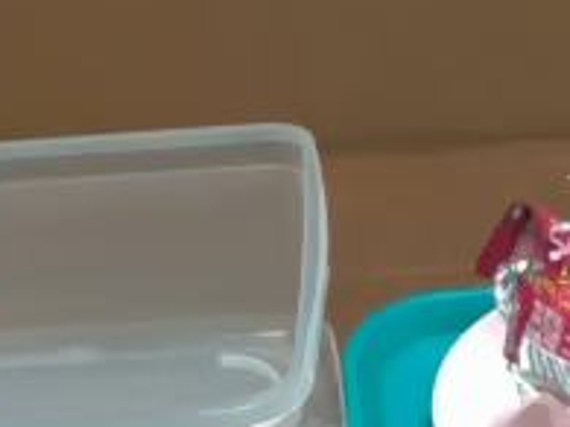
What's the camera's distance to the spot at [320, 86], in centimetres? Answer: About 60.0 centimetres
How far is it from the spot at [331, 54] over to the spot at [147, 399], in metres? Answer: About 0.273 metres
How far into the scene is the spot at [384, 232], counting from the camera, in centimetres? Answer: About 51.6 centimetres
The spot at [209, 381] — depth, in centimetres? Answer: About 40.3 centimetres
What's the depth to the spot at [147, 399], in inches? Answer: About 15.7 inches
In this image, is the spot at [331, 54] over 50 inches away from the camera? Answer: No
